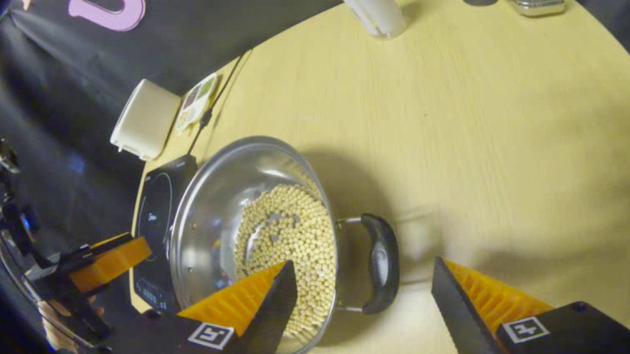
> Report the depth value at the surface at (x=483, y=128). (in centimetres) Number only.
20.3
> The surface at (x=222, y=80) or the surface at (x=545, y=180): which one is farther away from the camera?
surface at (x=222, y=80)
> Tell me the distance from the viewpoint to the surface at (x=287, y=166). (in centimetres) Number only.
28.0
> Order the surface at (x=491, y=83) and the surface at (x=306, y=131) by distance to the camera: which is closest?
surface at (x=491, y=83)
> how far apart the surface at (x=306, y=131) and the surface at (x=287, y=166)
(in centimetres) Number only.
9.0
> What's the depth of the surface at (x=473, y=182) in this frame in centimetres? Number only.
19.6
